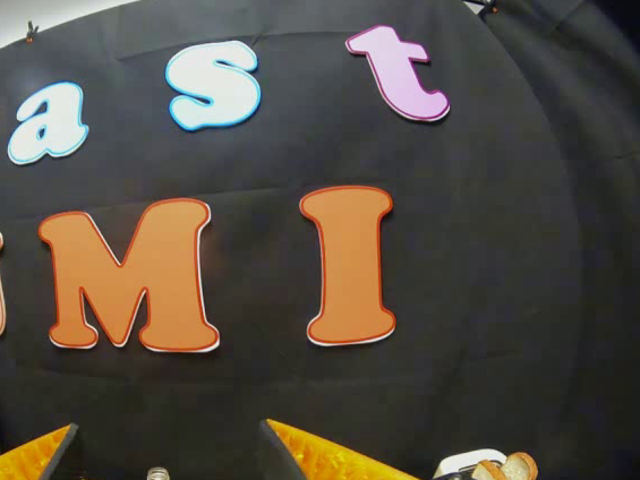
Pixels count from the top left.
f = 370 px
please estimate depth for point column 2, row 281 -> 0.531 m
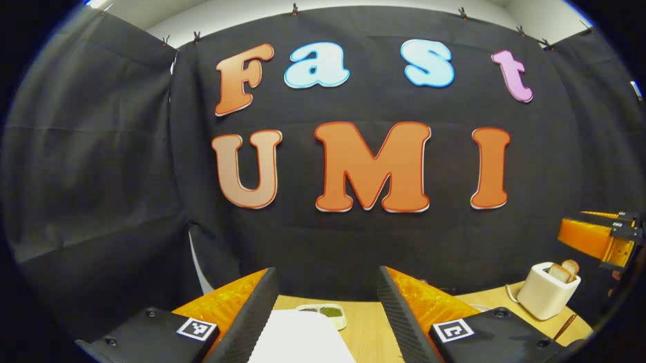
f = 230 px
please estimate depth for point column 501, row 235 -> 0.535 m
